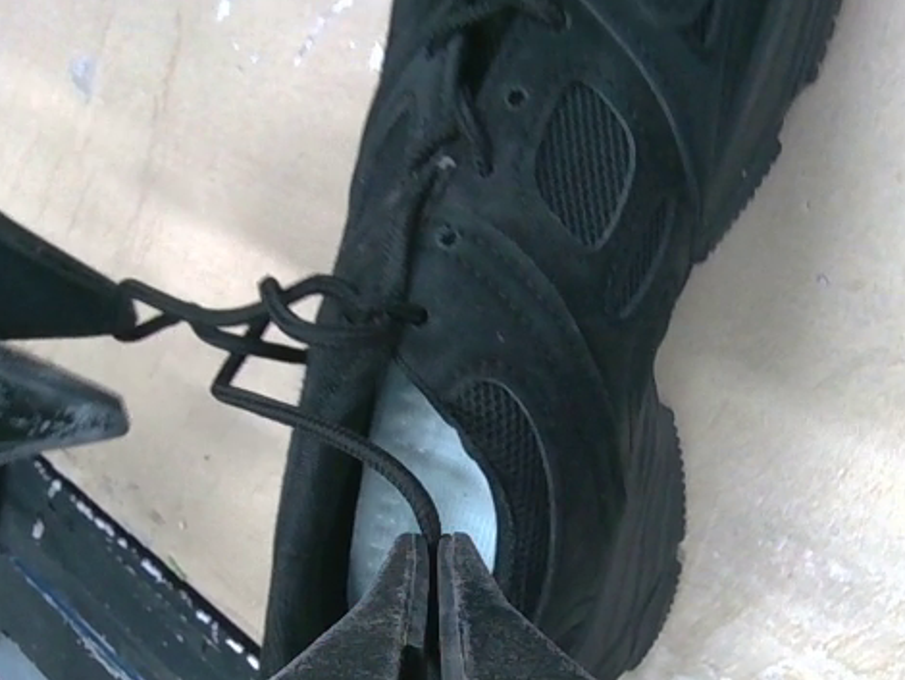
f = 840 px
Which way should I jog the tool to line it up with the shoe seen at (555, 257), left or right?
right

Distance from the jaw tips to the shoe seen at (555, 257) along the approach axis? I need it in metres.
0.045 metres

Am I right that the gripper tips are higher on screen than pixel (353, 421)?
no

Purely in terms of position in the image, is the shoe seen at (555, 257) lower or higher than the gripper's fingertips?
higher

